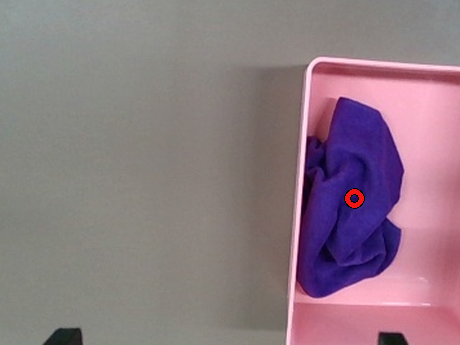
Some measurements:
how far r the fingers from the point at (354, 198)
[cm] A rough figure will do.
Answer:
43
